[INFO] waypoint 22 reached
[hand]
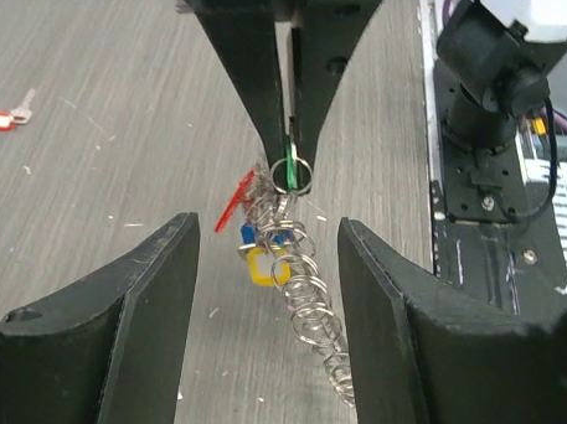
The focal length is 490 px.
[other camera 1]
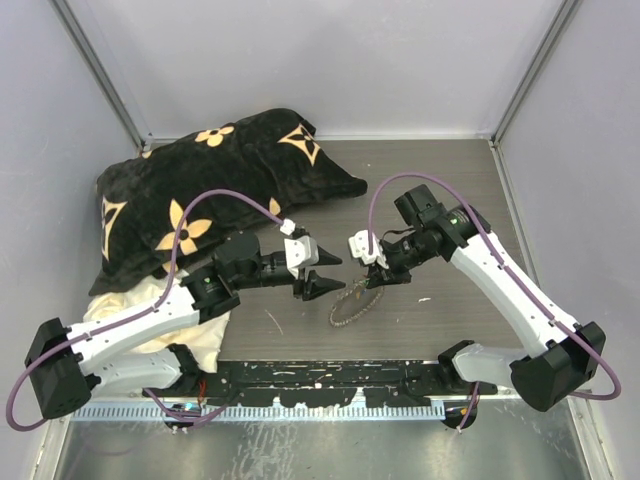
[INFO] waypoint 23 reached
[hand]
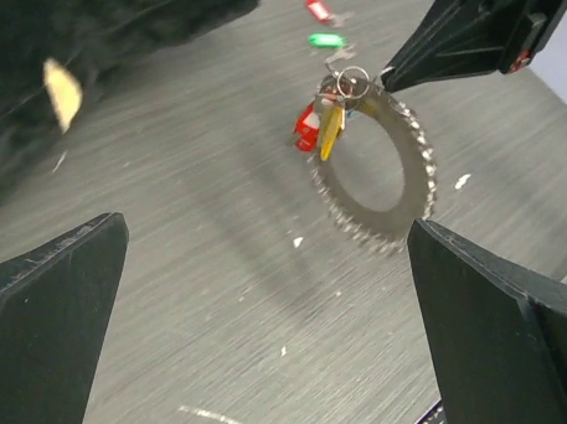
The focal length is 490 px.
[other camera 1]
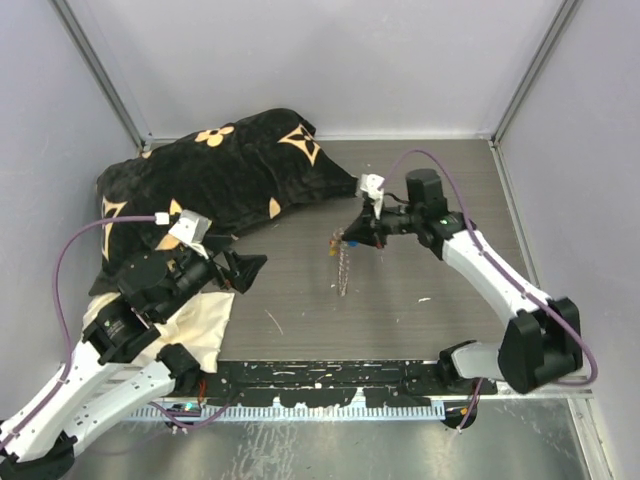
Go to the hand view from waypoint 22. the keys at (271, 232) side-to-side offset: right 0.1 cm
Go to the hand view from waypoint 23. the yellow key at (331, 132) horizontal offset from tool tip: right 4.8 cm
